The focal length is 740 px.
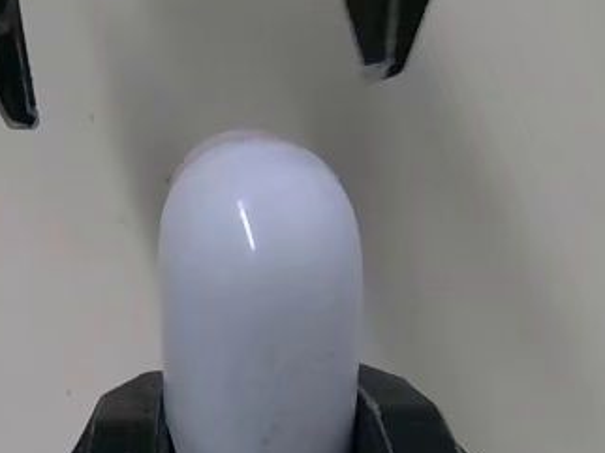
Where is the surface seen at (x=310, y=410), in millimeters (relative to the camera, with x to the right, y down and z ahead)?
(1, 18, 71)

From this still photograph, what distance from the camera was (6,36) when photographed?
0.084m

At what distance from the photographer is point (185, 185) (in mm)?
77

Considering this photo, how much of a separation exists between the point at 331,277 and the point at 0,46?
0.047 m

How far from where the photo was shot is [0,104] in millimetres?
85

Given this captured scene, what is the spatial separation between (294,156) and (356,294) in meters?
0.015

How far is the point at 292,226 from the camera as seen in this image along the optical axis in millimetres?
71

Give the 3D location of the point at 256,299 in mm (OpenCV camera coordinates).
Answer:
(-4, 7, 69)

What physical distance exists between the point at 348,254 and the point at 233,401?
18mm

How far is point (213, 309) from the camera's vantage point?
0.070m

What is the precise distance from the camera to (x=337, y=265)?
7.3 centimetres

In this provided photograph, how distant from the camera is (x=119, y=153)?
0.634 feet

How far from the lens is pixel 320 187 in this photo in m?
0.076
